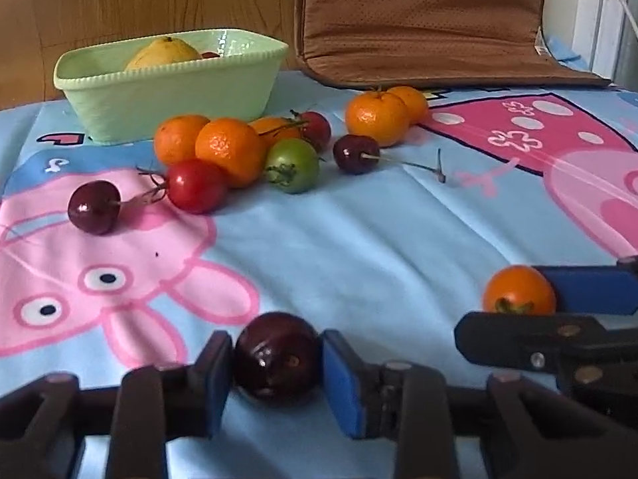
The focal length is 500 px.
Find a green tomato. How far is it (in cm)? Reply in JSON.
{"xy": [293, 163], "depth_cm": 24.5}
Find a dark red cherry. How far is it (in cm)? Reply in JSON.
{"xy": [277, 349], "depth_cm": 13.5}
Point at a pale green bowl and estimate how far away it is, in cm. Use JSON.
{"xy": [119, 106], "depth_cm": 30.3}
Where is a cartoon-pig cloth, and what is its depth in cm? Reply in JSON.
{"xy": [632, 202], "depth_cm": 24.8}
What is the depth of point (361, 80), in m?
0.428
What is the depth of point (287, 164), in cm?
24.4
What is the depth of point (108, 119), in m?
0.309
